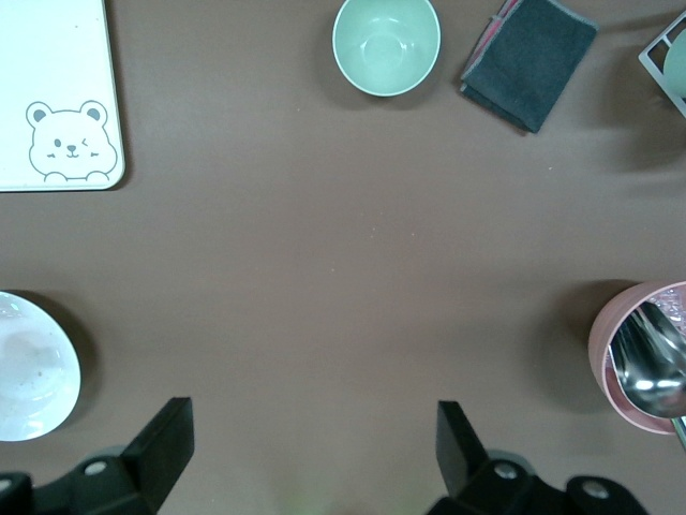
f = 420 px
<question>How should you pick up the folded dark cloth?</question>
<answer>Pinch it gently by an edge and lift it straight up so it stays folded.</answer>
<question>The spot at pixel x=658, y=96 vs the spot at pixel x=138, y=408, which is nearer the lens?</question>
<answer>the spot at pixel x=658, y=96</answer>
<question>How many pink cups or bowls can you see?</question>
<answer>Just one</answer>
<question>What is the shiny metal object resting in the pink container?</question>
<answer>It is a large metal spoon.</answer>
